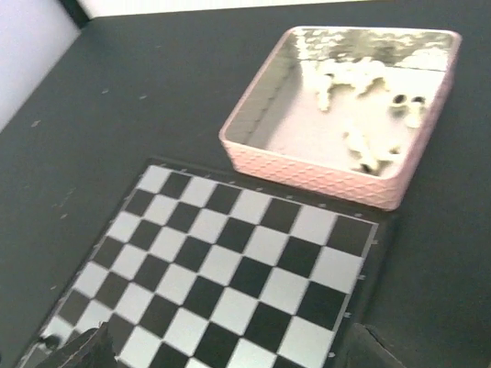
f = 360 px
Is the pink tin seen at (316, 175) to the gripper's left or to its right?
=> Right
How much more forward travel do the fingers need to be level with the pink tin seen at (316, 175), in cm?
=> 23.1 cm
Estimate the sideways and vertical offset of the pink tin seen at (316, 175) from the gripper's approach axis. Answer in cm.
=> 7.7 cm right, 3.0 cm down
